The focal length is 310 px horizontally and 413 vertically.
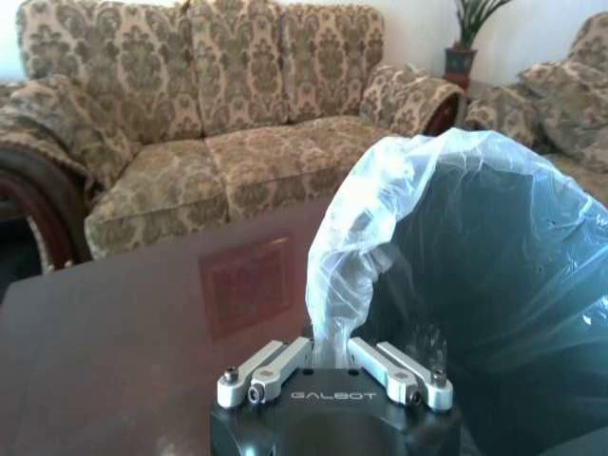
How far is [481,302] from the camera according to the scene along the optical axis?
0.310 meters

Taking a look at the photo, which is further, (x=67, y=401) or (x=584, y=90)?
(x=584, y=90)

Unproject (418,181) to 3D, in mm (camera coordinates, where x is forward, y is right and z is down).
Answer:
(223, 81, -26)

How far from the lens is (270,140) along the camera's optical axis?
1.677 m

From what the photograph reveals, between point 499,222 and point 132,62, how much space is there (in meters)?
1.750

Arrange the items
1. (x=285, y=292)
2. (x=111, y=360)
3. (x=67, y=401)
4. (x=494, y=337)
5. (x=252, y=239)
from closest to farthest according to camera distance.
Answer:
1. (x=494, y=337)
2. (x=67, y=401)
3. (x=111, y=360)
4. (x=285, y=292)
5. (x=252, y=239)

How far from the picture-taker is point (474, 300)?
0.313 m

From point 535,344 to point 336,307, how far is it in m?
0.207

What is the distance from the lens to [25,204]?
3.489 feet

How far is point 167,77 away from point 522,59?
3327 millimetres

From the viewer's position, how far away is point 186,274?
0.814m

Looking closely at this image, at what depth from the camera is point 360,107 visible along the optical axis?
2.118 m

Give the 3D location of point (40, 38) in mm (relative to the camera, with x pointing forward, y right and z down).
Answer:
(1379, -1191, -639)

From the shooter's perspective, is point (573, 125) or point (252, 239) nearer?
point (252, 239)

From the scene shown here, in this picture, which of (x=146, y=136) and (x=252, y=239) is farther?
(x=146, y=136)

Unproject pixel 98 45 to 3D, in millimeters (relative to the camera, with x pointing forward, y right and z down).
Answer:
(1468, -995, -660)

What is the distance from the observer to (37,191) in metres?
1.073

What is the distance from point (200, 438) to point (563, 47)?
4032mm

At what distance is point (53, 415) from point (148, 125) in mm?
1325

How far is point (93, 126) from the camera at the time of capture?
4.088 feet

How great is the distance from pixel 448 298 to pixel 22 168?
1336 millimetres

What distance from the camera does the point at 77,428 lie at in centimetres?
50.5

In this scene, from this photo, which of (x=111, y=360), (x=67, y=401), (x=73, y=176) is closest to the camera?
(x=67, y=401)
